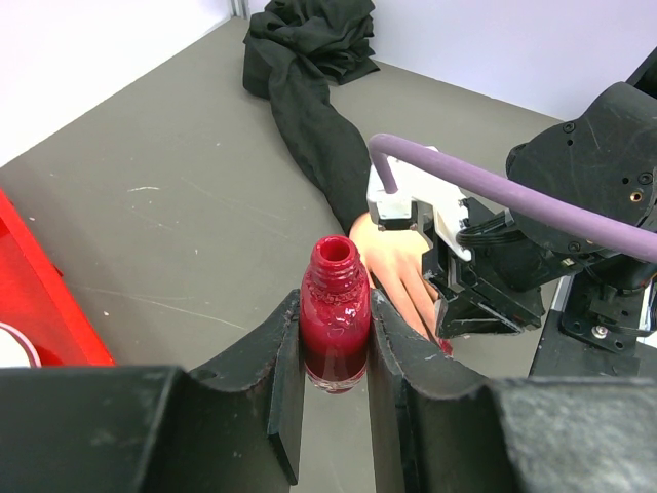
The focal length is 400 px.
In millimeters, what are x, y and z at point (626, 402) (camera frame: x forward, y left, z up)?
(32, -24, -12)

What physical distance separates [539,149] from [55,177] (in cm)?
59.4

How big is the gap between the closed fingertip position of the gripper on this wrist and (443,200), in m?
0.124

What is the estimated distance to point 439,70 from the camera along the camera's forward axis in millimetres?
685

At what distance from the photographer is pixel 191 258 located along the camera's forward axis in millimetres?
461

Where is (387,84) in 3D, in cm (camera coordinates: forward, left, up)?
(66.7, -9.0, 27.1)

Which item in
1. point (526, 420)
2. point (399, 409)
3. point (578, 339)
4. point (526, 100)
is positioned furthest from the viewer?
point (526, 100)

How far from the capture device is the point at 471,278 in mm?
249

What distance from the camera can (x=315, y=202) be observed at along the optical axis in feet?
1.677

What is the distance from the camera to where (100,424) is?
31 millimetres

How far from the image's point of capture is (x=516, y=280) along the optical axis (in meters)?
0.252

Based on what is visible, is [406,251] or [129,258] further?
[129,258]

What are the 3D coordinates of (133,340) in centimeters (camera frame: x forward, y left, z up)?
(40.3, 20.2, -9.4)

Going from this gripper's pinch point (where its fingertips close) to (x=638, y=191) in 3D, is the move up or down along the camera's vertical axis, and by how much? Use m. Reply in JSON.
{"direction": "up", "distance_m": 0.040}

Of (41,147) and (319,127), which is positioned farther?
(41,147)

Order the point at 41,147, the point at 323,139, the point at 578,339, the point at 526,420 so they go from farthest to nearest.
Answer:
1. the point at 41,147
2. the point at 323,139
3. the point at 578,339
4. the point at 526,420

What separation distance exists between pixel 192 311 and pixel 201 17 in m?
0.616

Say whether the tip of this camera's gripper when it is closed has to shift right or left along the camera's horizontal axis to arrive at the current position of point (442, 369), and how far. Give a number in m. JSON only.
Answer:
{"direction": "right", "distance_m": 0.021}

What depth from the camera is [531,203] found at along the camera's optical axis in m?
0.114

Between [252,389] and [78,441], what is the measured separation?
0.103 feet

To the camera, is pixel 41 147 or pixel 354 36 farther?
pixel 354 36

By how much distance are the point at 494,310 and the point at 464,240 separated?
0.067 metres

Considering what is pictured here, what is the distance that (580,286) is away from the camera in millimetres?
430

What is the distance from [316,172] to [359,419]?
0.963 feet

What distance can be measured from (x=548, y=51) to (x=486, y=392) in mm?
687

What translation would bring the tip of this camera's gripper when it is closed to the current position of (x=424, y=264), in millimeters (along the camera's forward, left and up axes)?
(125, -61, 7)

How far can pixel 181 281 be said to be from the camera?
0.443 m
